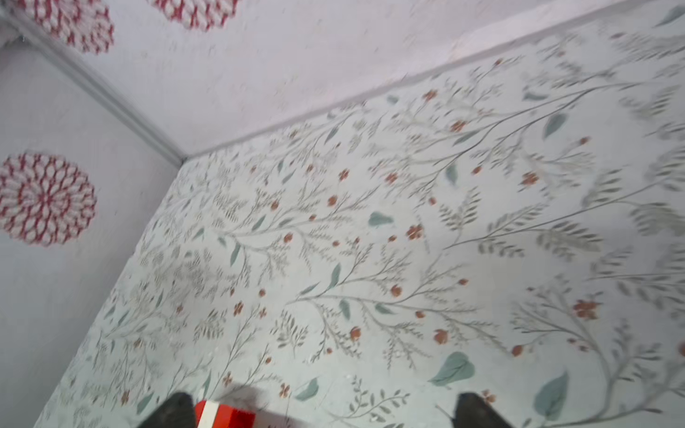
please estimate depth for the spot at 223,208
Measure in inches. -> 21.2 in
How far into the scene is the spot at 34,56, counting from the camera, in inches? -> 23.4 in
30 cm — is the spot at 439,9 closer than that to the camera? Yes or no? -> no
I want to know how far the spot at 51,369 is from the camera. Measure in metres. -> 0.564 m
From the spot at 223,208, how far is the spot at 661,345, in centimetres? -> 53.3 cm
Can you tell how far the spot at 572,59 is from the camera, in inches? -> 13.8 in
